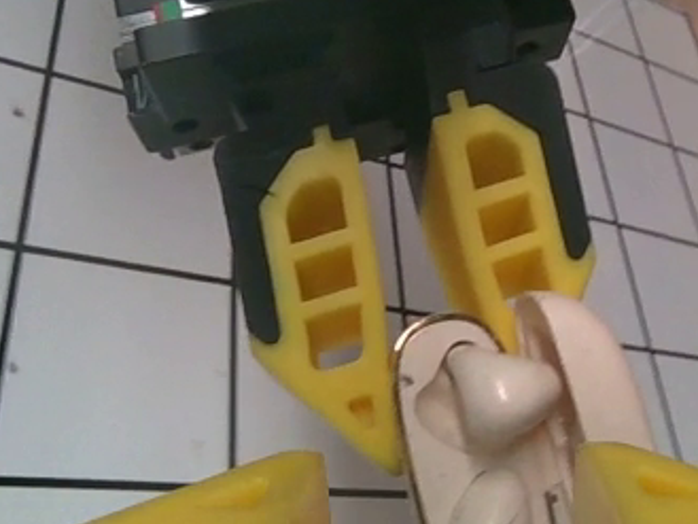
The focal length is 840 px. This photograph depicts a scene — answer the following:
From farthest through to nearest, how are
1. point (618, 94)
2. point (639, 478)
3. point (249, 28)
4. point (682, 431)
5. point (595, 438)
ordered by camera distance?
1. point (618, 94)
2. point (682, 431)
3. point (249, 28)
4. point (595, 438)
5. point (639, 478)

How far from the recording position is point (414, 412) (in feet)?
0.49

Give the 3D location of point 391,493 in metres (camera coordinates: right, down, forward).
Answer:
(0.022, 0.112, 0.420)

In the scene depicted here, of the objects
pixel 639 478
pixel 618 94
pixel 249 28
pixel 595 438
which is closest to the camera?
pixel 639 478

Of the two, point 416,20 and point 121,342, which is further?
point 121,342

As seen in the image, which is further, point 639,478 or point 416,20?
point 416,20

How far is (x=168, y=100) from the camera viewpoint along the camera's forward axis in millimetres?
167

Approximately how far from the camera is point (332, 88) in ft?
0.51

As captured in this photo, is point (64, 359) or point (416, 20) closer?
point (416, 20)

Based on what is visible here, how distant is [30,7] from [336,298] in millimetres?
356

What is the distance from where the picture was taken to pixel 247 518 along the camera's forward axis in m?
0.08

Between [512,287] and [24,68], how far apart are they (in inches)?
13.28

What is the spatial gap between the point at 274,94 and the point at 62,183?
0.28 m

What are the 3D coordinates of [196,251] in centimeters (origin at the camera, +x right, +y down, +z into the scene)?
(-7.5, -0.6, 42.5)

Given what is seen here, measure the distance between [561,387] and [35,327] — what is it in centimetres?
28.5

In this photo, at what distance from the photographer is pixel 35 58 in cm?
42.8

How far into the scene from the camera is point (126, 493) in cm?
36.0

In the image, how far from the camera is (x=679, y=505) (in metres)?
0.07

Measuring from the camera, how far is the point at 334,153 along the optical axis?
0.15 m

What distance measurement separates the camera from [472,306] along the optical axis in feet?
0.55

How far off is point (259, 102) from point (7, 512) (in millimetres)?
245

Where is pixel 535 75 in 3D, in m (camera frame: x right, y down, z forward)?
(0.035, -0.035, 0.154)
